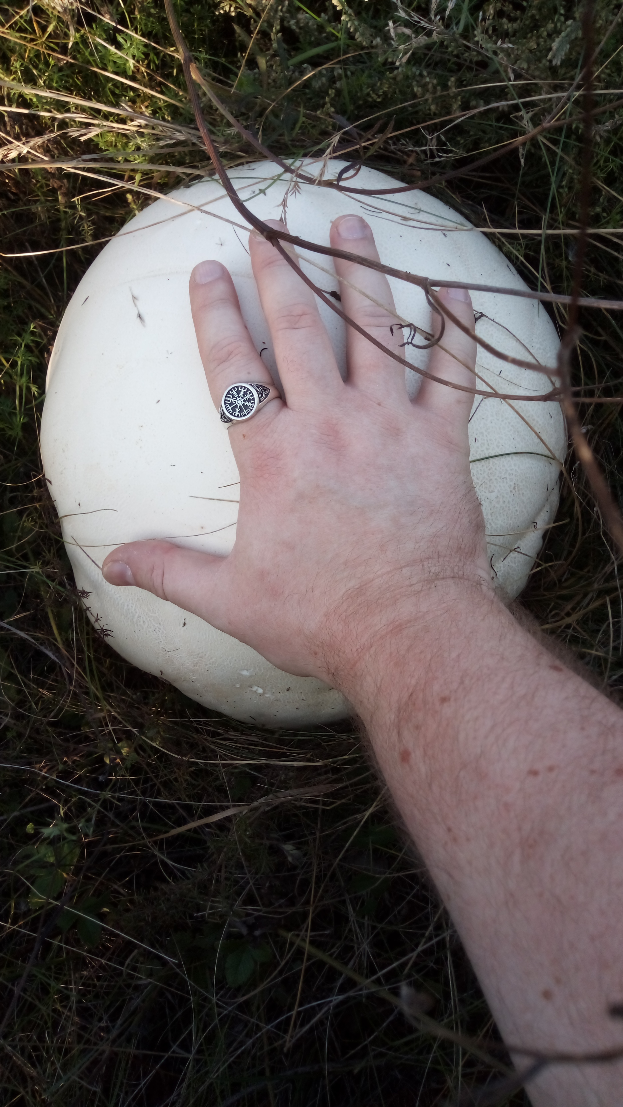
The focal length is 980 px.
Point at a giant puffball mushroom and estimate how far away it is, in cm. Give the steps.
Pixel: (178, 436)
Edge pixels: (63, 534), (507, 263)
Span in pixels = sqrt((507 - 63)^2 + (534 - 263)^2) = 520 px
Physical span: about 22.5 cm
Depth = focal length * physical span / span in pixels = 980 * 22.5 / 520 = 42.4 cm
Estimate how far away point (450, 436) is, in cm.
39.3
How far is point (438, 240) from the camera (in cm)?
43.0
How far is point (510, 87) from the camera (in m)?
0.474
